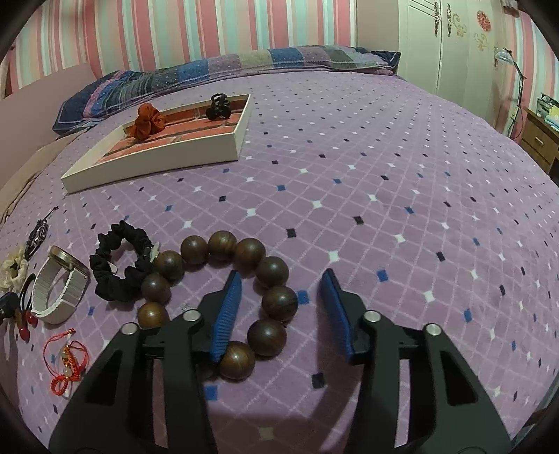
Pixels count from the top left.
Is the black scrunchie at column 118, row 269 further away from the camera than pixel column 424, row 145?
No.

